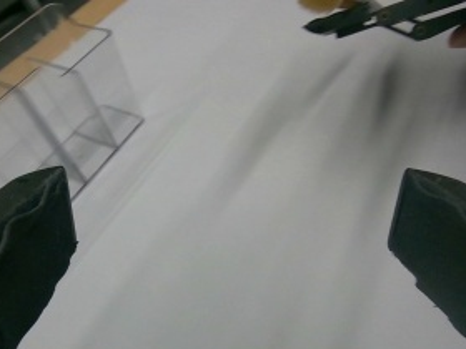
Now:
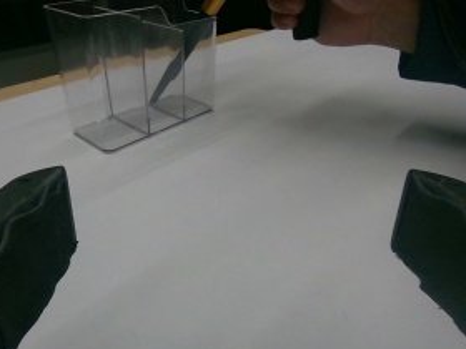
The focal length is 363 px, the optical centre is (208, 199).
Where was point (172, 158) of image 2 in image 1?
[117, 208]
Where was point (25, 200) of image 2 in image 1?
on the gripper
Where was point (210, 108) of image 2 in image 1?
[141, 118]
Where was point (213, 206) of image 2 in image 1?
[169, 268]
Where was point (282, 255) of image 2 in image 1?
[240, 317]
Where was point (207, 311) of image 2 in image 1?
out of view
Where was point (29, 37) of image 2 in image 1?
out of view
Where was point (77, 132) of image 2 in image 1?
hidden
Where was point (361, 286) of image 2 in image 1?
[315, 338]
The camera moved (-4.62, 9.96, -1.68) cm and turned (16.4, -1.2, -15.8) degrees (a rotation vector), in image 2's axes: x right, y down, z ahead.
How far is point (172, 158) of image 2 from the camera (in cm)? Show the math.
Match in image 1: (117, 208)
Lens distortion: small
With the camera's turn undone = (117, 208) rotated by (-16.4, 1.2, 15.8) degrees = (108, 288)
Disparity in y = 288 - 158 = 130 px
Pixels from centre = 288 - 199 = 89 px
Depth = (focal length * move down - pixels from centre * move ahead) / disparity = (363 * 9.96 - 89 * (-1.68)) / 130 = (3615.48 - (-149.52)) / 130 = 3765 / 130 = 29.0 cm
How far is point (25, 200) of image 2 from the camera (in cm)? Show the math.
Match in image 1: it moves with the camera, so can't triangulate
Depth by eye: about 7.4 cm
